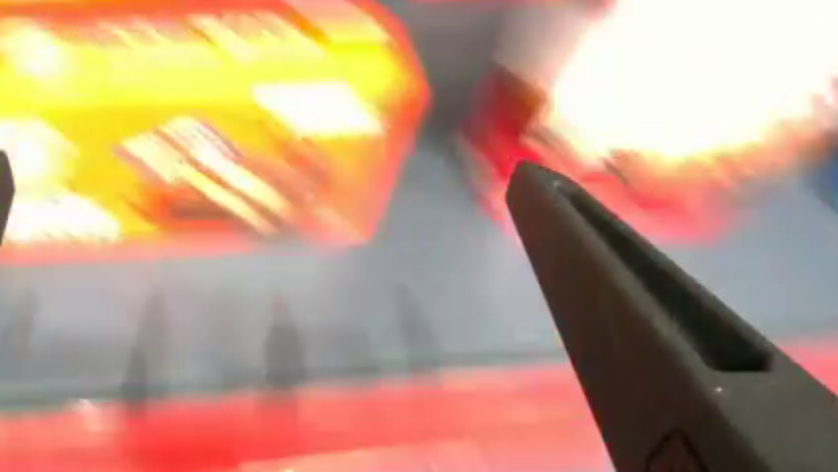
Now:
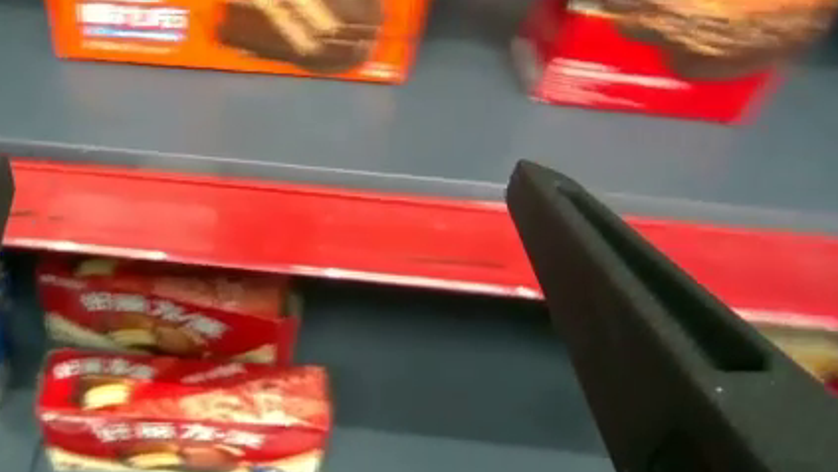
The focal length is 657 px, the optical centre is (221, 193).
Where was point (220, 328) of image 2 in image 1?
hidden
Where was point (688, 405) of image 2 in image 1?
on the gripper
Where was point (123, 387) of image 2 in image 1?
hidden
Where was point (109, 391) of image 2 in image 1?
out of view
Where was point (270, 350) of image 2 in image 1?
hidden
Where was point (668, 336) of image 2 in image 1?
on the gripper
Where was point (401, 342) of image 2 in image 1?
hidden
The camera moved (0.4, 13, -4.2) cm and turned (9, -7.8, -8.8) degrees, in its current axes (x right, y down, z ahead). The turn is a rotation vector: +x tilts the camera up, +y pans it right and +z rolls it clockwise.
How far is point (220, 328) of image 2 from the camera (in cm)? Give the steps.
Same point in image 1: hidden, so can't triangulate
Depth by eye ≈ 63.5 cm
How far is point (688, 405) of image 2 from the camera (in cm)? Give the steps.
Same point in image 1: it moves with the camera, so can't triangulate
Depth by eye ≈ 7.7 cm
